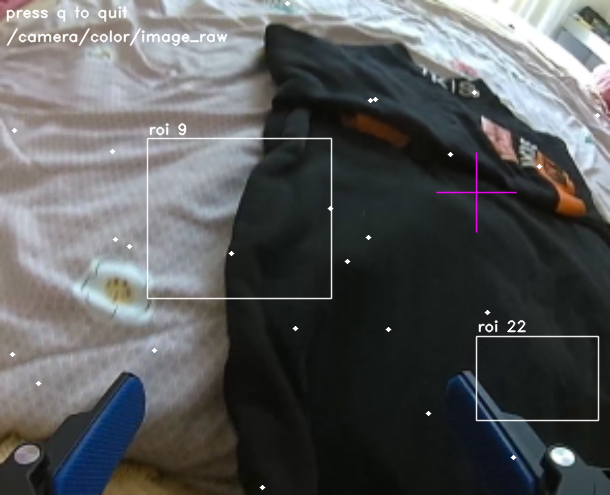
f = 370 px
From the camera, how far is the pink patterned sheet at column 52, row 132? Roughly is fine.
About 190 mm.
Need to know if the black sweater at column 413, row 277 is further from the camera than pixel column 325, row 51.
No.
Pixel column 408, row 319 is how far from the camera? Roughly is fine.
About 163 mm.
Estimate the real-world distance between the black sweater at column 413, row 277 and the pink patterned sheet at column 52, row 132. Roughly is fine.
About 232 mm.
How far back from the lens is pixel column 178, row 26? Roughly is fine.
About 328 mm.
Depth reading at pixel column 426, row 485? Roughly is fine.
About 123 mm.
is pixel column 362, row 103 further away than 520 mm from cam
No.
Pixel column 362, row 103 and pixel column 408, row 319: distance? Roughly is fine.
About 162 mm.
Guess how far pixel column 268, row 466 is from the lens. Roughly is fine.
About 104 mm.
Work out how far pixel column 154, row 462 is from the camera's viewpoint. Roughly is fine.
About 107 mm.
